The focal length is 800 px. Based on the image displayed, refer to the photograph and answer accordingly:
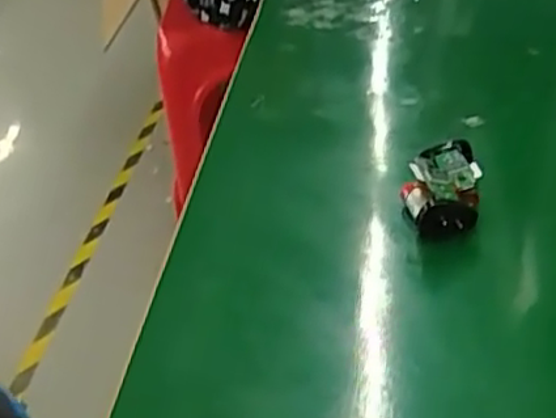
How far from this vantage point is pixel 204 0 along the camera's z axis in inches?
59.46

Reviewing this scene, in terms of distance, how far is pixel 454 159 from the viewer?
18.29 inches

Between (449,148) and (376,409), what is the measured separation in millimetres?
188

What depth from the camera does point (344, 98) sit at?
1.906 ft

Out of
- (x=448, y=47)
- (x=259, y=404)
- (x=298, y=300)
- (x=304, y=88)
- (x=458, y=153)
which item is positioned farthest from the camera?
(x=448, y=47)

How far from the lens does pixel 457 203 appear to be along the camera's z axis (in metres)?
0.427

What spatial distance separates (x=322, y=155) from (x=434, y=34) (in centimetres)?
23.1

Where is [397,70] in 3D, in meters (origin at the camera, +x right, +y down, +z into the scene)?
(0.094, -0.108, 0.628)

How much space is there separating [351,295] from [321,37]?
1.204 feet

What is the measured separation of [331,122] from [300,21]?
8.21 inches

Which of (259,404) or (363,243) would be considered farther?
(363,243)

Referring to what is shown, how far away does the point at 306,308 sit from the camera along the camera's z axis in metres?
0.402

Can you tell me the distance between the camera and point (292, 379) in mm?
363

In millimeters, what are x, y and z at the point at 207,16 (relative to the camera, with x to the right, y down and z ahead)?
(-126, -355, 1536)

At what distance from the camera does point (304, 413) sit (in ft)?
1.122

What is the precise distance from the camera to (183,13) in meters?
1.567

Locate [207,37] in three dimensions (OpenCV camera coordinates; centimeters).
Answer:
(-12.5, -31.2, 151.2)

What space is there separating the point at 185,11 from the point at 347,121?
3.553 feet

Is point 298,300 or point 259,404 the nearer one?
point 259,404

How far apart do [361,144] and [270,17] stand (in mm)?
264

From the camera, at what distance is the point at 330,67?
0.656 m

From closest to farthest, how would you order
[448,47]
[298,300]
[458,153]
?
[298,300]
[458,153]
[448,47]

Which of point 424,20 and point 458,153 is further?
point 424,20
